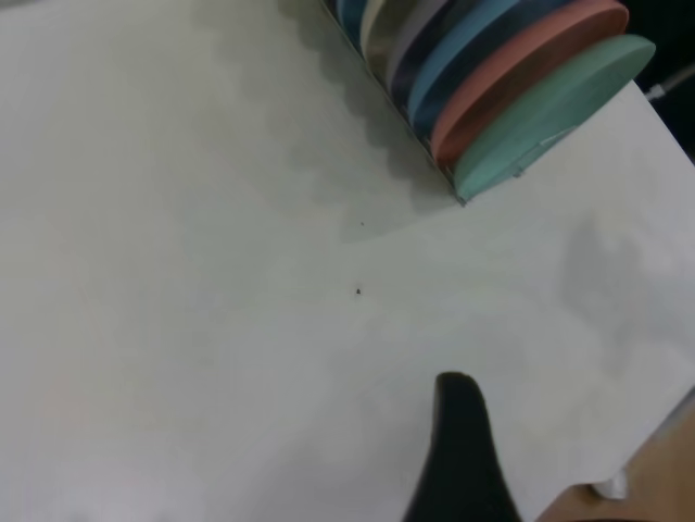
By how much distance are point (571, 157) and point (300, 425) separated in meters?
0.44

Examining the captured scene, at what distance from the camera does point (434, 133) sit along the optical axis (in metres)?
0.56

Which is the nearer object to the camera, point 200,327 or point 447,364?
point 200,327

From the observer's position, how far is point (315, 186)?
1.930ft

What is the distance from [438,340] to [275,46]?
0.31m

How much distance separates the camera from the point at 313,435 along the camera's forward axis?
0.51 metres

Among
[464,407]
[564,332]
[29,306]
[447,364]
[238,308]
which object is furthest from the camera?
[564,332]

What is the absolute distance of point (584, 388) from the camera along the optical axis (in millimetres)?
632

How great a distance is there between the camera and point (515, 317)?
628mm

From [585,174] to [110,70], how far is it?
499mm

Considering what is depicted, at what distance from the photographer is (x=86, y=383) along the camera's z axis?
17.91 inches

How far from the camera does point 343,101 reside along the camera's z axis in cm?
63.6

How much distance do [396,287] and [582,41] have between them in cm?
24.3

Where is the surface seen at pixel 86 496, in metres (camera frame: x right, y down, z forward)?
(-0.172, 0.146, 0.431)

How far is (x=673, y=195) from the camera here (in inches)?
31.33

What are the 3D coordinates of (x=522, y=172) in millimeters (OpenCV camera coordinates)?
(176, -101, 700)

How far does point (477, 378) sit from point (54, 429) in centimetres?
33.7

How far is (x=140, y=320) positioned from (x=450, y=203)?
312 mm

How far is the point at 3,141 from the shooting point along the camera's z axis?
0.49 m

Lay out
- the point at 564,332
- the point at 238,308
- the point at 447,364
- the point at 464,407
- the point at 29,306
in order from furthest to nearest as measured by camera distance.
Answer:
1. the point at 564,332
2. the point at 447,364
3. the point at 238,308
4. the point at 29,306
5. the point at 464,407

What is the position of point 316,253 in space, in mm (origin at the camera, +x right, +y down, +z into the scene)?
(-33, -13, 564)

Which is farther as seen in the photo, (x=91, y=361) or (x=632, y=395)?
(x=632, y=395)
